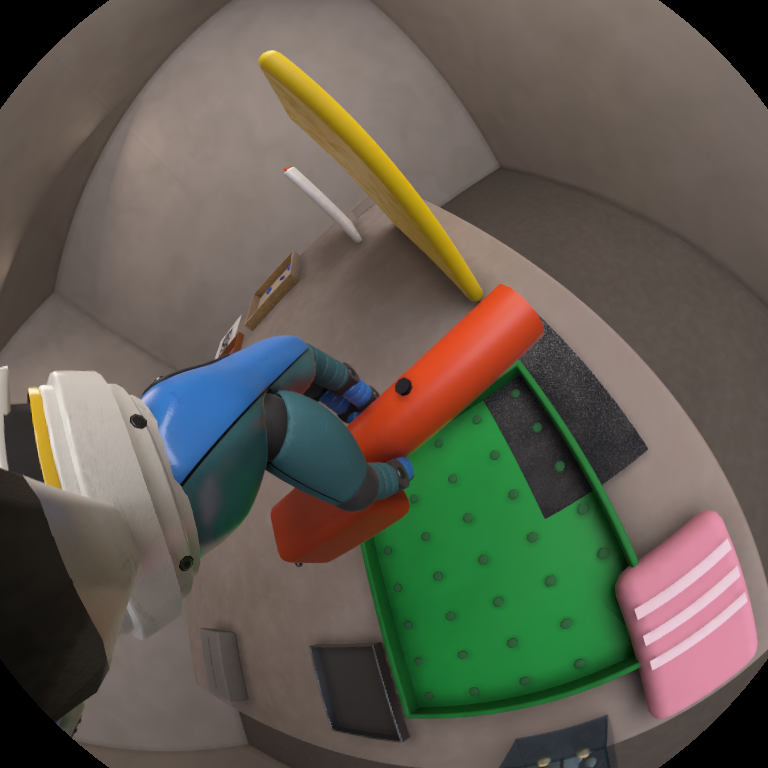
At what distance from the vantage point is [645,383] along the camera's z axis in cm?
21.5

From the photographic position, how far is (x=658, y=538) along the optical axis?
0.146m

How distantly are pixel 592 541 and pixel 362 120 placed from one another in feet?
8.199

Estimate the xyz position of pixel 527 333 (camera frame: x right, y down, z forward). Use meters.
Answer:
(0.076, -0.027, 0.136)

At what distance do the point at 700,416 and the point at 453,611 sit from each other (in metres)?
1.032

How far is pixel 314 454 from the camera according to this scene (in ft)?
0.278

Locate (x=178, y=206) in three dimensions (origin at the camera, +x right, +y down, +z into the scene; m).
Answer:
(-1.648, -1.423, 1.544)

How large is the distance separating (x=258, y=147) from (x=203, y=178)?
1.607 feet

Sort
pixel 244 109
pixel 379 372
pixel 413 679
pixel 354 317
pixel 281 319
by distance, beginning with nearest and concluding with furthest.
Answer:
pixel 413 679 < pixel 379 372 < pixel 354 317 < pixel 281 319 < pixel 244 109

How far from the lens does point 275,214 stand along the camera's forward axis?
188.0cm

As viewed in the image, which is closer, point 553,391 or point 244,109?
point 553,391

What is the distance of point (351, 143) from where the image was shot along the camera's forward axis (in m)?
0.224

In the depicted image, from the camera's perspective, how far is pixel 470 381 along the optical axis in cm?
14.4

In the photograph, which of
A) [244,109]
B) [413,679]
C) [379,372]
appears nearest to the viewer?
[413,679]

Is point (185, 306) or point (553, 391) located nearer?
point (553, 391)

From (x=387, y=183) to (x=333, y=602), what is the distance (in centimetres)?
55.5

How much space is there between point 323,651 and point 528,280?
0.644 meters

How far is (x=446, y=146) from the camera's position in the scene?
1721 mm

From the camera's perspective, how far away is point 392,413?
15.4cm

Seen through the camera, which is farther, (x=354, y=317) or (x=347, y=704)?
(x=354, y=317)

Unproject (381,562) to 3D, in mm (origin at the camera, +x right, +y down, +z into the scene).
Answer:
(-3, 229, 317)

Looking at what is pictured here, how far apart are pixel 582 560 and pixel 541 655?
0.107 metres

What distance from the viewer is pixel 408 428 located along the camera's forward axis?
0.498 feet
